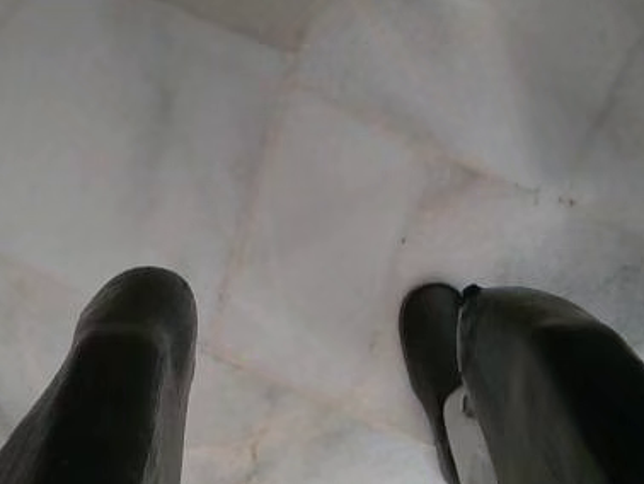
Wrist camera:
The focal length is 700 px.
Input: Point column 375, row 75 — depth?
Output: I'd say 66.1cm.
Input: I want to know how far point column 389, row 288 is from the camera.
Output: Its depth is about 66.0cm.
Input: Camera-to-point column 207, row 241 range?
Output: Depth: 66.5cm.
Input: How far is point column 559, row 91 from me, looking through this camera?
Output: 65.6cm from the camera.
